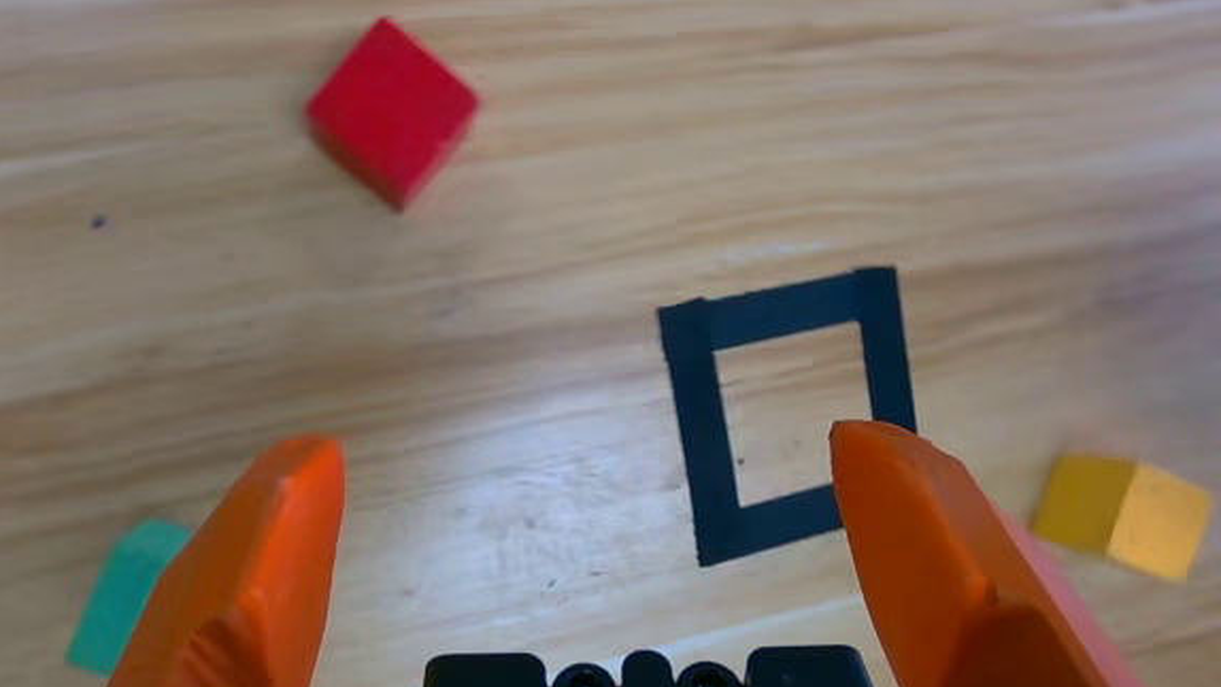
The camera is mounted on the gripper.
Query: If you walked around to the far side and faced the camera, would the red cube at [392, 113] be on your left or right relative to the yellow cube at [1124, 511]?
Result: right
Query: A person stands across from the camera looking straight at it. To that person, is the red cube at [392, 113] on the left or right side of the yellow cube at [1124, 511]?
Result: right
